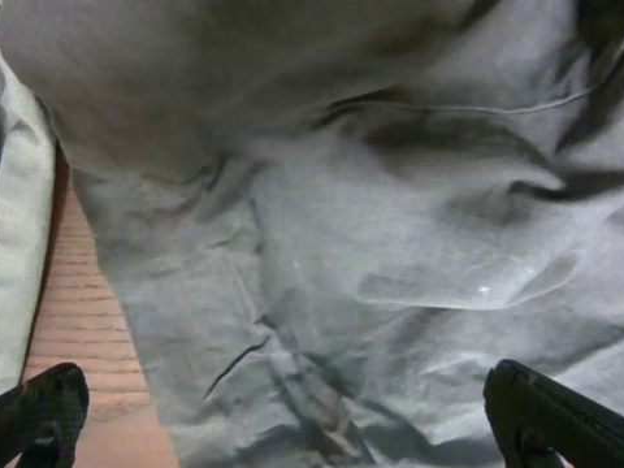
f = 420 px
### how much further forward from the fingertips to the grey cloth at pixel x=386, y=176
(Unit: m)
0.097 m

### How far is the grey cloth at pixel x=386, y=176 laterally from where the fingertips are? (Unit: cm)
4.1 cm to the right

